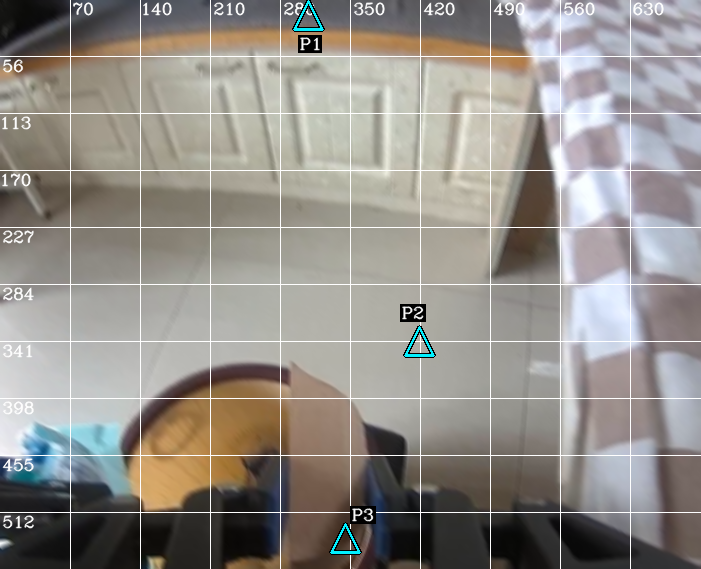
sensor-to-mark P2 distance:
1009 millimetres.
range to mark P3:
112 millimetres.
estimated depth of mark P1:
834 millimetres.
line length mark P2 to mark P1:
689 millimetres.
